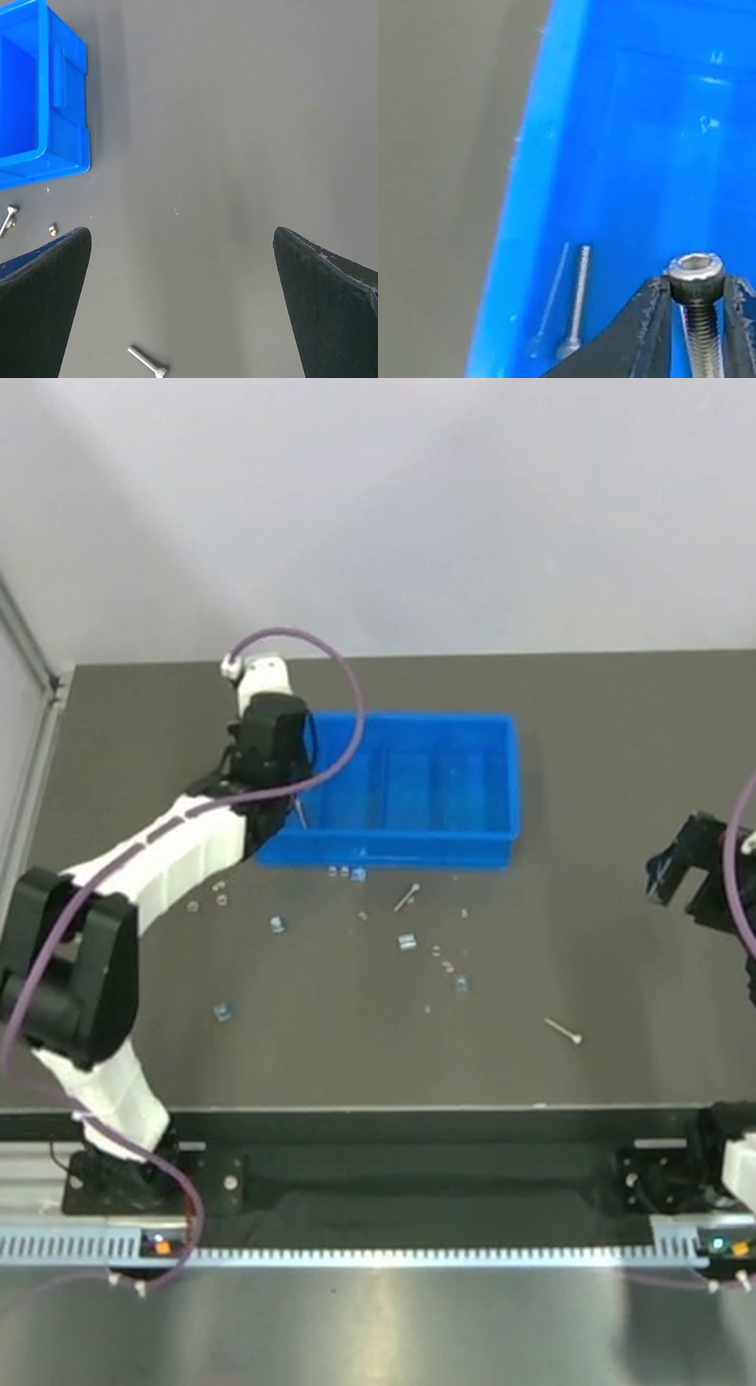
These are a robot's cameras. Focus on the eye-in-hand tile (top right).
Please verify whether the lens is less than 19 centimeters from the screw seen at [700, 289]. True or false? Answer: true
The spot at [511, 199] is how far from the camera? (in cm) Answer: roughly 20.4 centimeters
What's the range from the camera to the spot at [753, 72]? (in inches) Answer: roughly 10.5 inches
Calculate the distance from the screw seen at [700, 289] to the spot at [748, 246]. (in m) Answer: roughly 0.132 meters
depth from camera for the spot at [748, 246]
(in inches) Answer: roughly 10.4 inches
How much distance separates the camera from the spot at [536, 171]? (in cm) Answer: roughly 20.5 centimeters
